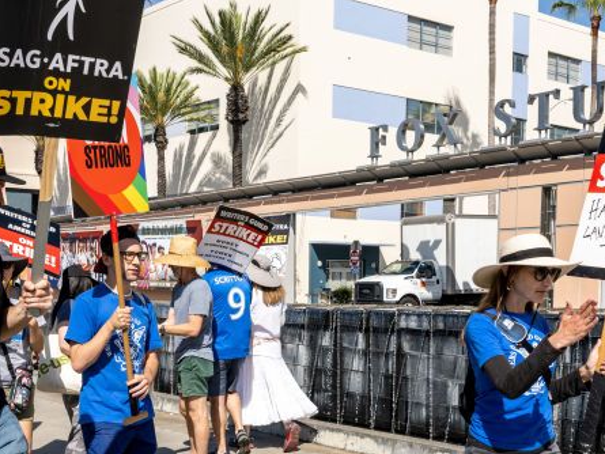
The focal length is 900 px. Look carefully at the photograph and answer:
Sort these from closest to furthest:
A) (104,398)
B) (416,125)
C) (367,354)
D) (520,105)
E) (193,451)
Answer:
(104,398), (193,451), (367,354), (416,125), (520,105)

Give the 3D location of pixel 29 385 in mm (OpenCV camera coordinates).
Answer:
(-2044, 1182, 6593)

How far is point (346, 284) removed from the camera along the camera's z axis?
3650 centimetres

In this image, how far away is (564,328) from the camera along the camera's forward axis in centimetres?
343

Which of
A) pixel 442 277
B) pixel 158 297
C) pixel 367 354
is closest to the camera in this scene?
pixel 367 354

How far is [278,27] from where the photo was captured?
39416mm

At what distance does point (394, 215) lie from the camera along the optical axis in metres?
39.8

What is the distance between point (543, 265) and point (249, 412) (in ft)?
17.0

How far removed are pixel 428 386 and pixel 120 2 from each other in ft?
16.8

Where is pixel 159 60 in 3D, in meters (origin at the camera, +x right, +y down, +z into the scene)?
(-7.31, -8.45, 46.72)

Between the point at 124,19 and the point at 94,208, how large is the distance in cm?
740

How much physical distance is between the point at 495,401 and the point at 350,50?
37.8 m

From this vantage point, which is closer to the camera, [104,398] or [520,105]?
[104,398]

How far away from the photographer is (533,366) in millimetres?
3455

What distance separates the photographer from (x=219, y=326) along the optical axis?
8.16 metres

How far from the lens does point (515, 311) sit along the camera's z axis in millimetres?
3917

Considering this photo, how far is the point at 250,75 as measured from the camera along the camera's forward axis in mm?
41487

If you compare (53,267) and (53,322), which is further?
(53,267)

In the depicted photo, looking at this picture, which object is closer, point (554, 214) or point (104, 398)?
point (104, 398)

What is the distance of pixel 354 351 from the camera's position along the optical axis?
921cm

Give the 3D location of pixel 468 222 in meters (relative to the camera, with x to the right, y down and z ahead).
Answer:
(5.62, -0.13, 30.78)

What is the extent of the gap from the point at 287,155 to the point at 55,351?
33.8 meters

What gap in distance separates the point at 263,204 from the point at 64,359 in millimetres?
23668
